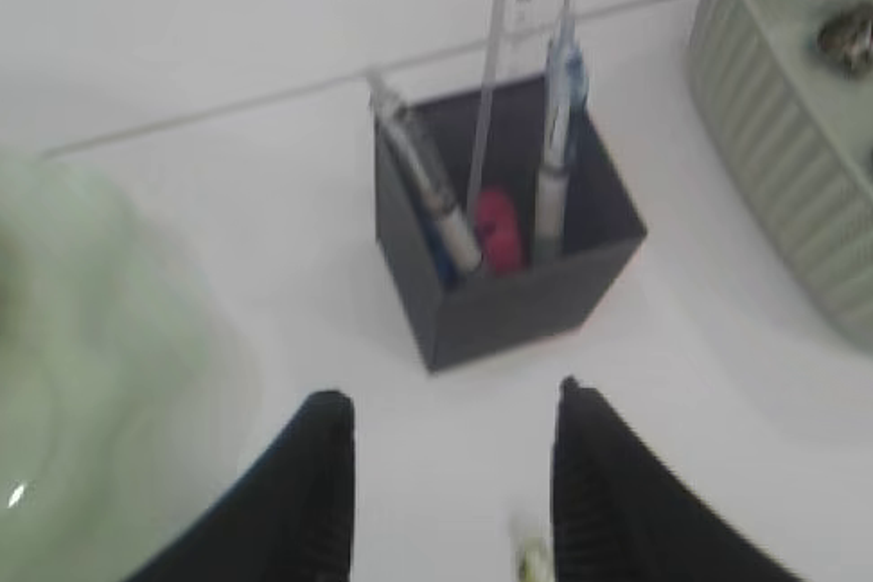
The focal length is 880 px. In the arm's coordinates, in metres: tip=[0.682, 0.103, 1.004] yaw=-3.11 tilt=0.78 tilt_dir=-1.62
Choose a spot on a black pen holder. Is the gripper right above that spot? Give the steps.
Black pen holder: pixel (467, 320)
Where the gripper would land: (394, 548)
Offset right in the image ≈ 0.020 m
Offset up in the image ≈ 0.070 m
Image right, in the arm's axes = (cos(yaw), sin(yaw)) = (cos(-3.11), sin(-3.11)) = (-1.000, -0.032)
Image up, in the arm's axes = (-sin(yaw), cos(yaw)) = (0.032, -1.000)
Move = offset right × image right + offset up × image up = 0.020 × (-1.000, -0.032) + 0.070 × (0.032, -1.000) = (-0.018, -0.071) m
New position = tip + move = (0.682, 0.103) + (-0.018, -0.071) = (0.664, 0.032) m
Length of the move = √((-0.018)² + (-0.071)²) = 0.073 m
Lined up (within 0.02 m)? 0.073 ≥ 0.02, so no
